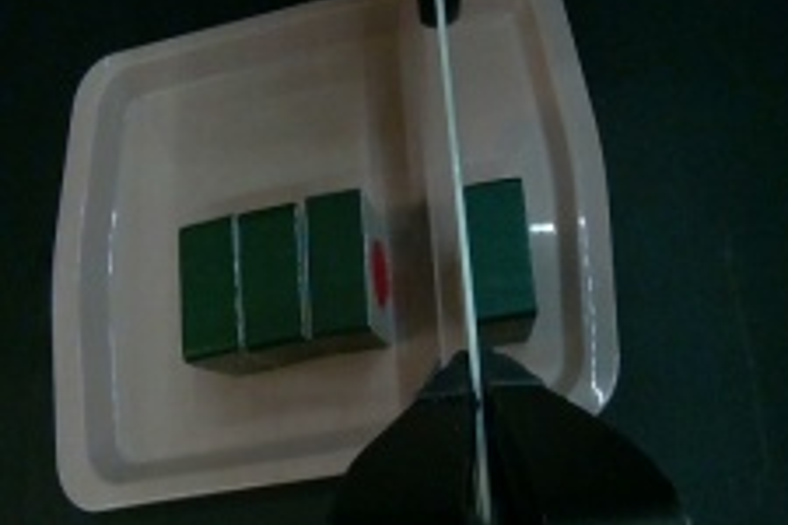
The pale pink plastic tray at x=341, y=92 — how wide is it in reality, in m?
My estimate is 0.138 m.
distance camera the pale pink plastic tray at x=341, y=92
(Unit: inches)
Approximately 8.4 in.
